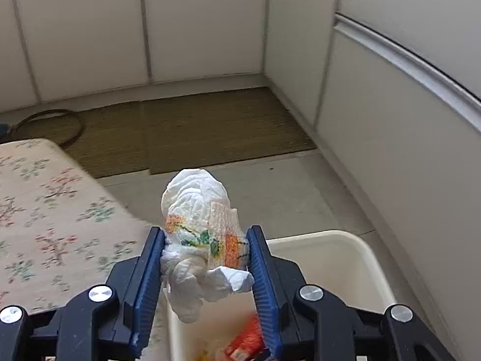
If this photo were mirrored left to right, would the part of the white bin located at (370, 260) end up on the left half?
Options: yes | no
yes

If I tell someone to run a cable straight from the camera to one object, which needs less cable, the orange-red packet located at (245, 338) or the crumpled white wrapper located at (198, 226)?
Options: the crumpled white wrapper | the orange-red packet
the crumpled white wrapper

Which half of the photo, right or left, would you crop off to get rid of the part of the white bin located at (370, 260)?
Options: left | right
right

